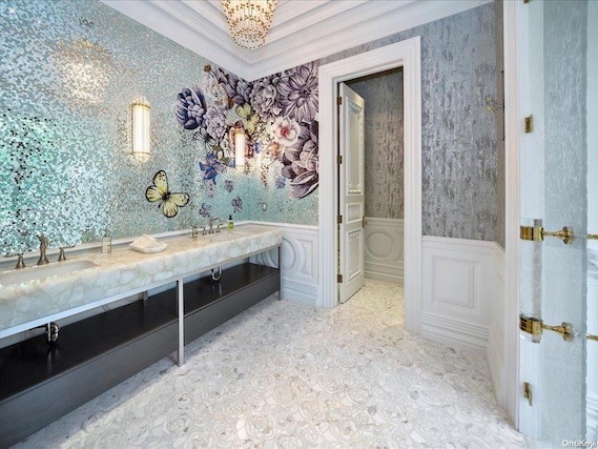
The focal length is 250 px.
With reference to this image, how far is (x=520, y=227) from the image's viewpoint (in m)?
1.16

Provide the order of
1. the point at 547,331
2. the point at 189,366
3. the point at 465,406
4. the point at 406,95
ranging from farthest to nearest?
the point at 406,95 → the point at 189,366 → the point at 465,406 → the point at 547,331

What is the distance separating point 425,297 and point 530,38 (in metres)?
1.91

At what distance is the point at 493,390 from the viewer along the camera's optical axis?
168 cm

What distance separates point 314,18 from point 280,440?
11.1ft

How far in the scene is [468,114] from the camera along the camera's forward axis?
7.01ft

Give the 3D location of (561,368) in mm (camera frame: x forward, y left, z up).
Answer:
(1088, -1059, -584)

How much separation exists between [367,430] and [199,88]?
3.12 metres

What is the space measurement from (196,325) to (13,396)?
3.25ft

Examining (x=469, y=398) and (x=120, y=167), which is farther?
(x=120, y=167)

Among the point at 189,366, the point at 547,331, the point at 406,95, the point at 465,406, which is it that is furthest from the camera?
the point at 406,95

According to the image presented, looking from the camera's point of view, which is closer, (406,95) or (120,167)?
(120,167)

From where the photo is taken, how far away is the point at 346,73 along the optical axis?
104 inches

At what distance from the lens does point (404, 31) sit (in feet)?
7.75

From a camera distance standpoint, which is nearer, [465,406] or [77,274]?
[77,274]

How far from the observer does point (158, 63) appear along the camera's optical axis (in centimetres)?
220

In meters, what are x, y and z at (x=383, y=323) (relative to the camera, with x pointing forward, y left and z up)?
(2.56, -0.82, -0.98)

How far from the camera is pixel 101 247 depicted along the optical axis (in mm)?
1834

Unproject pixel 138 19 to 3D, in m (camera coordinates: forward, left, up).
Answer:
(2.04, 1.36, 1.72)

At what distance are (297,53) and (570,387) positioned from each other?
3.33m

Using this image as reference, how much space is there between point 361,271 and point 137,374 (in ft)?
8.88

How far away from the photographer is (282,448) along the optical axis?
48.4 inches

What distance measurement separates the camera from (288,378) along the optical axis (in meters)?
1.73
